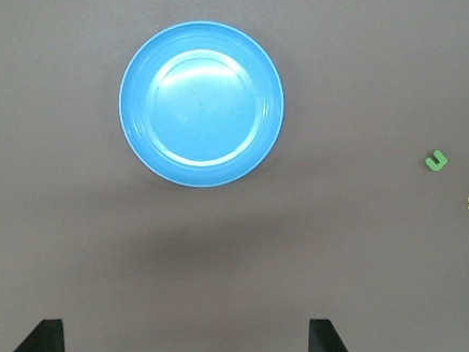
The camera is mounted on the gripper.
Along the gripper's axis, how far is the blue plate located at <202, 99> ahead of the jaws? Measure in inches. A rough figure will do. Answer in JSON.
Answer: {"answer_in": 14}
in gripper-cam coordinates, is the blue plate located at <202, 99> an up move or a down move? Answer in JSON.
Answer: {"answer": "up"}
